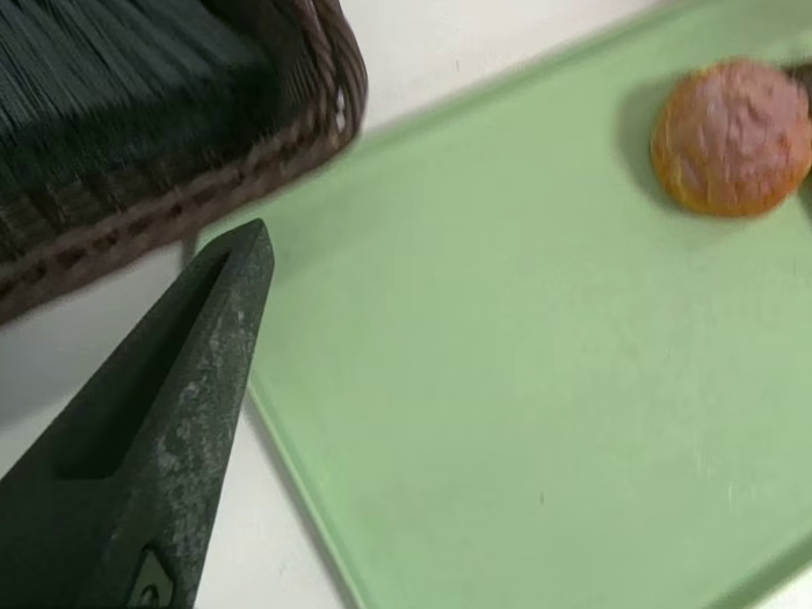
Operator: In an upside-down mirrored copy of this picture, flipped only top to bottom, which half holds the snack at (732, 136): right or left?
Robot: Right
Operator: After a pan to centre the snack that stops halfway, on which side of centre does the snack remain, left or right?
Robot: Right
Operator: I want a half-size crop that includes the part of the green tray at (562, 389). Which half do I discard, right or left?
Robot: Left
